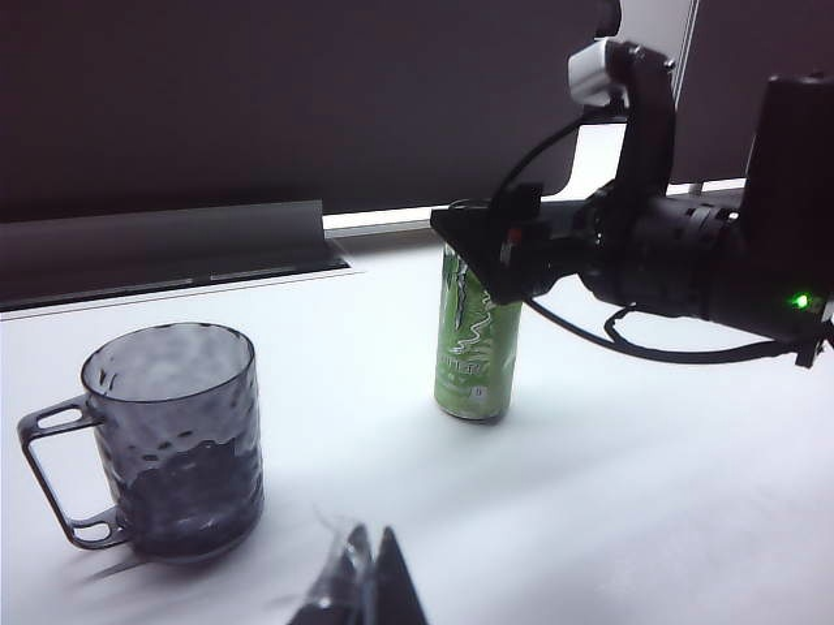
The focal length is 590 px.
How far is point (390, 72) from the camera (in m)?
0.710
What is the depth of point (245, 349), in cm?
30.5
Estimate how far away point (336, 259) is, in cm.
68.0
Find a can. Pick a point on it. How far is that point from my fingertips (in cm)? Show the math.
Where the fingertips would meet: pixel (370, 550), depth ≈ 9.5 cm
Can: pixel (478, 328), depth ≈ 38.0 cm
Ahead = object depth − fingertip depth = 38.0 − 9.5 = 28.5 cm
Right of the fingertips ≈ 4.2 cm
Down from the fingertips ≈ -2.8 cm
Distance = √(ahead² + right² + down²) = √(28.5² + 4.2² + (-2.8)²) = 28.9 cm
